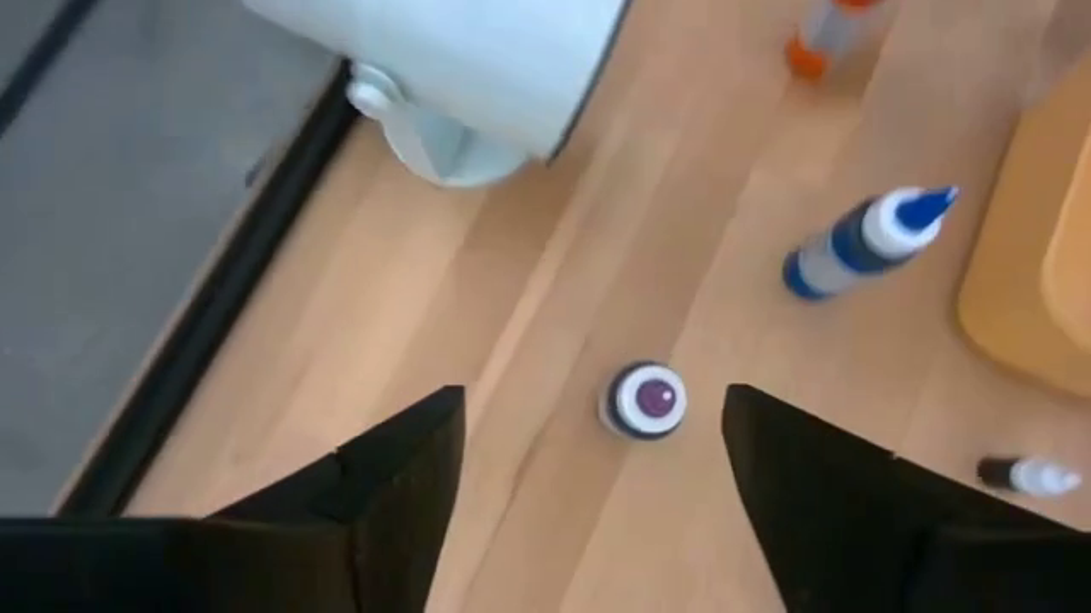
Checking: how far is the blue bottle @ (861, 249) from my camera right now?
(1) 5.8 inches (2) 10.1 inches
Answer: 2
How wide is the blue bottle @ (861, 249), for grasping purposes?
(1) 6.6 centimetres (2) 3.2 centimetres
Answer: 2
